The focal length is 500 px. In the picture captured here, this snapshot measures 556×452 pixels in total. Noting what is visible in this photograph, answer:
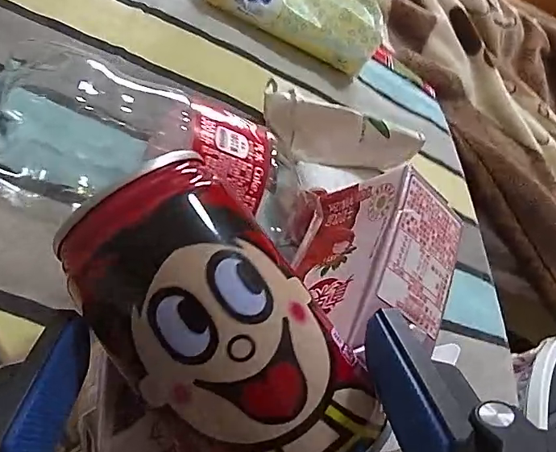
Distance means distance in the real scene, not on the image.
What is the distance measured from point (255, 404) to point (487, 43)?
101.0 cm

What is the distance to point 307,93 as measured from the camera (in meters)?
0.33

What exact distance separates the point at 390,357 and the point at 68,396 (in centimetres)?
6.8

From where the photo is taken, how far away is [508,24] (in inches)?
38.46

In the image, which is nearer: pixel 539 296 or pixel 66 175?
pixel 66 175

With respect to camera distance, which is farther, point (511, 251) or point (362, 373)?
point (511, 251)

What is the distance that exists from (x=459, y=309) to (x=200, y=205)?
248 millimetres

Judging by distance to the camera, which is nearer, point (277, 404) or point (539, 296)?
point (277, 404)

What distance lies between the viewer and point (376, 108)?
0.38m

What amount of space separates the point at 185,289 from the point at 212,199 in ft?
0.07

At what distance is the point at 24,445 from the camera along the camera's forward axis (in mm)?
71

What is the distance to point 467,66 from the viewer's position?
717 millimetres

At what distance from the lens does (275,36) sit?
1.111ft

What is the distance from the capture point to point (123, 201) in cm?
10.0

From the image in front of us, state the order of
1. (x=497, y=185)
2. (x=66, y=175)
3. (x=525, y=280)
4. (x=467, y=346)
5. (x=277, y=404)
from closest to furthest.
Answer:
1. (x=277, y=404)
2. (x=66, y=175)
3. (x=467, y=346)
4. (x=497, y=185)
5. (x=525, y=280)

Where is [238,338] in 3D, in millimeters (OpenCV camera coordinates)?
(-8, 22, 95)

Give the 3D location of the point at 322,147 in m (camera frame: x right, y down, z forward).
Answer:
(0.023, -0.040, 0.254)

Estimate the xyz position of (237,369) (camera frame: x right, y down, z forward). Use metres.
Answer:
(-0.008, 0.028, 0.094)

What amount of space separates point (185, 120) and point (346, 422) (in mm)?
110

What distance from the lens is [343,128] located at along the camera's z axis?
25.1 cm

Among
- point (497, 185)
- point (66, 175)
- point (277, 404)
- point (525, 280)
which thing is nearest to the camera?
point (277, 404)

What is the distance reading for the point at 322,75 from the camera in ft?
1.16
